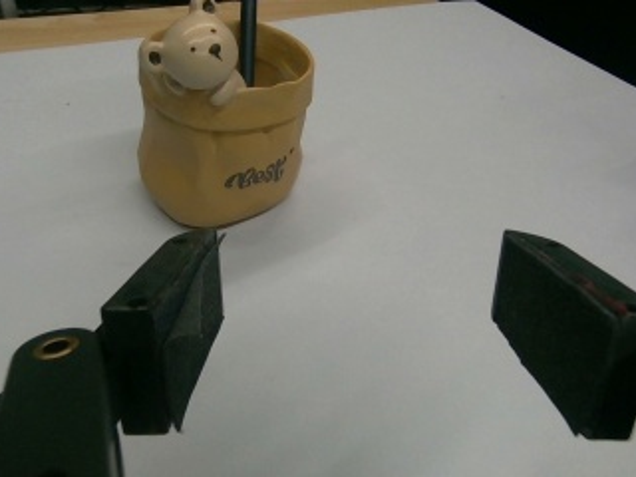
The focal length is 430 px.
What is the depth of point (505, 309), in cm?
9.6
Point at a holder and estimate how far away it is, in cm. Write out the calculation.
Location: (223, 150)
Edge pixels: (144, 112), (305, 115)
Span in the image = √((305 − 144)² + (115 − 112)²) = 161 px
Real span ≈ 7.3 cm
Distance = focal length × real span / span in the image = 430 × 7.3 / 161 = 19.5 cm
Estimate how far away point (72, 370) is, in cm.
6.1
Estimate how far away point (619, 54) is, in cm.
63.5
